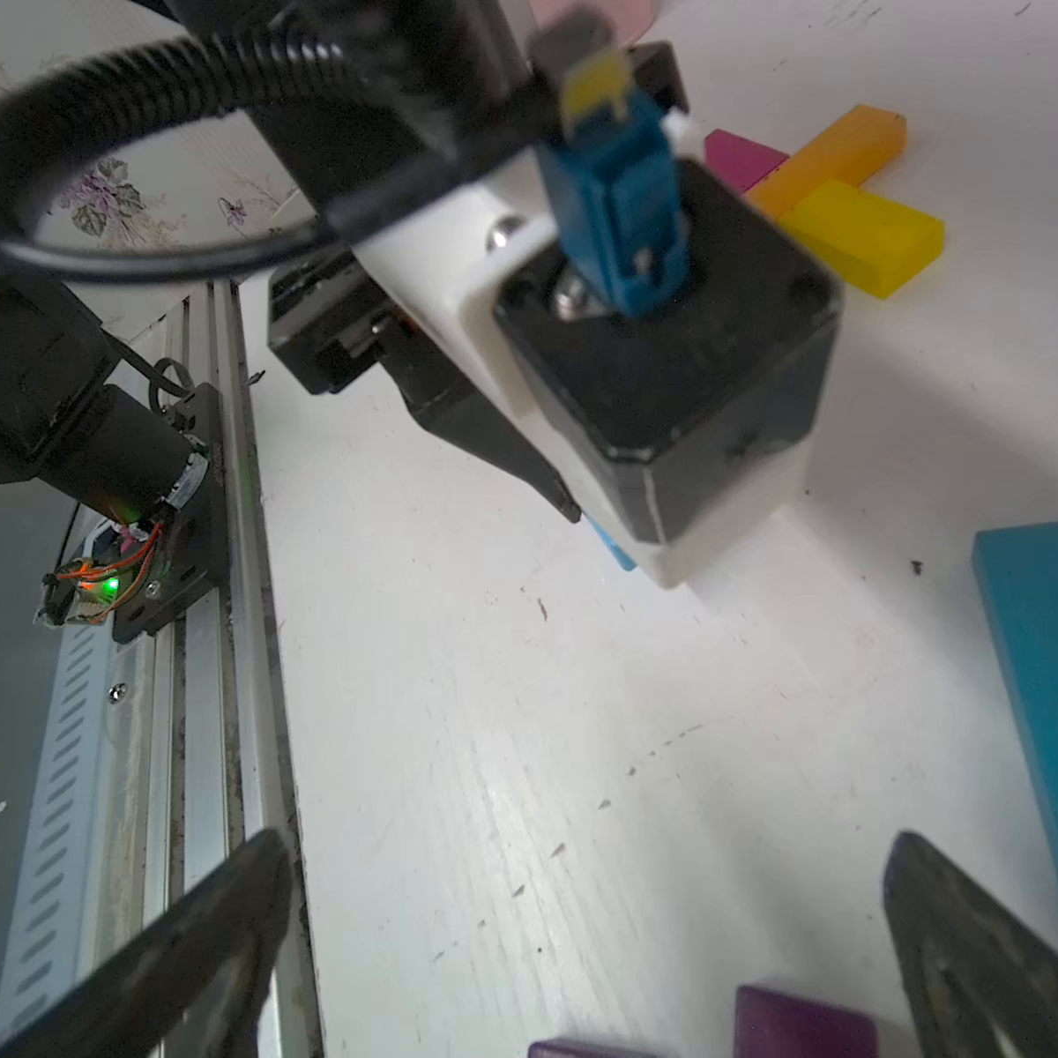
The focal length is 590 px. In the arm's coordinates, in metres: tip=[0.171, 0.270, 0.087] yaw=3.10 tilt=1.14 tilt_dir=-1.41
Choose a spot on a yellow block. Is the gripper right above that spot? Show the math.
Yellow block: pixel (877, 240)
Where the gripper would land: (696, 915)
Error right in the picture ≈ 0.099 m
Error up in the picture ≈ 0.208 m
Picture right, in the arm's axes = (cos(yaw), sin(yaw)) = (cos(3.10), sin(3.10)) = (-0.999, 0.042)
Picture up, in the arm's axes = (-sin(yaw), cos(yaw)) = (-0.042, -0.999)
Move = error right * picture right + error up * picture up = 0.099 * (-0.999, 0.042) + 0.208 * (-0.042, -0.999) = (-0.108, -0.204) m
New position = tip + move = (0.171, 0.270) + (-0.108, -0.204) = (0.063, 0.066) m
Distance to move = sqrt((-0.108)^2 + (-0.204)^2) = 0.231 m
Lined up (within 0.02 m)? 0.231 >= 0.02, so no
